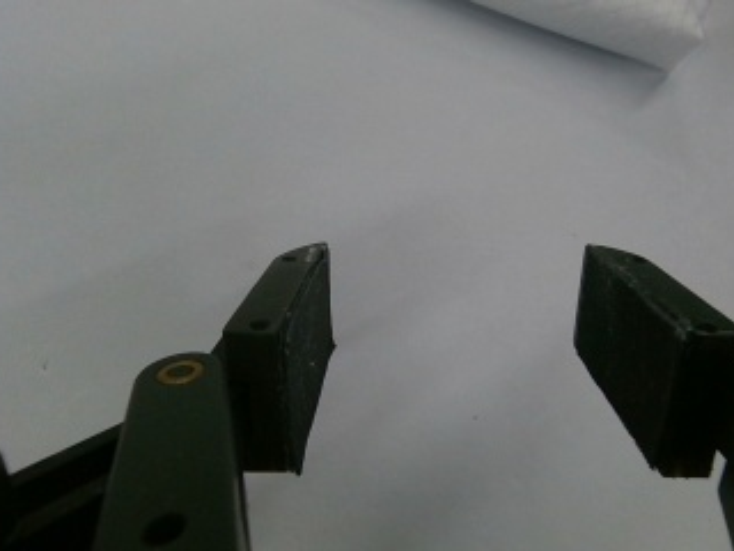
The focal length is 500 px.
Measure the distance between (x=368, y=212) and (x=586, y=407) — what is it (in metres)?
0.094

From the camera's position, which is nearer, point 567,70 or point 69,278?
point 69,278

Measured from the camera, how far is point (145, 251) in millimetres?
147

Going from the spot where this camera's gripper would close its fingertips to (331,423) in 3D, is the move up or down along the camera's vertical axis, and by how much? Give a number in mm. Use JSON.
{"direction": "down", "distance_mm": 39}

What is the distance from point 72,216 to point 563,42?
7.68 inches

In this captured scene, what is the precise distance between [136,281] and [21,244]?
0.031 meters

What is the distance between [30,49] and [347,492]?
164 mm

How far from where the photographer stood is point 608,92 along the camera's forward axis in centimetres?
20.1

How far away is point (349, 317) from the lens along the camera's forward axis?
5.93 inches

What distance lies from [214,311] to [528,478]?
4.08 inches

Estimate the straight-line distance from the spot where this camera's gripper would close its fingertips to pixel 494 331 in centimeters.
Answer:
5.4

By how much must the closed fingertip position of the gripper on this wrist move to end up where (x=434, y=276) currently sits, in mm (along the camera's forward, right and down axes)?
(50, 3, -2)

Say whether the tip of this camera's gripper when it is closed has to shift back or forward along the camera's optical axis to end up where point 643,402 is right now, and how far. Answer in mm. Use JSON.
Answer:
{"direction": "back", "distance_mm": 33}

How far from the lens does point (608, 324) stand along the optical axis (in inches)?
3.50

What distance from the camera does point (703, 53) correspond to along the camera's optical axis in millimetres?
222

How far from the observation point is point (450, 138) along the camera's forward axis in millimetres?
179

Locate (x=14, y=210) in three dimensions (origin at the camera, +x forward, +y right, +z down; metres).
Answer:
(0.145, -0.097, -0.018)

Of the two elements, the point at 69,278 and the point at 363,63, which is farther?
the point at 363,63

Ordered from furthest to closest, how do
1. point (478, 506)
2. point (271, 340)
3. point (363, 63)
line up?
1. point (363, 63)
2. point (478, 506)
3. point (271, 340)

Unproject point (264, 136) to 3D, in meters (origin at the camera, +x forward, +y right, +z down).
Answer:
(0.166, -0.033, -0.045)

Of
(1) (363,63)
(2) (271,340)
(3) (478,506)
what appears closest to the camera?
(2) (271,340)

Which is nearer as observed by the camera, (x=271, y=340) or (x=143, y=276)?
(x=271, y=340)

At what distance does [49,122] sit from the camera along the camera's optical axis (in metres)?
0.155

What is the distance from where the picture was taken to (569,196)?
7.09 inches

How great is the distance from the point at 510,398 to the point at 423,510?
1.66 inches

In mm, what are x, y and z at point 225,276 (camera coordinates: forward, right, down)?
(148, -41, 0)

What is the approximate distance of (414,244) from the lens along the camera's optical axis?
16.2 cm
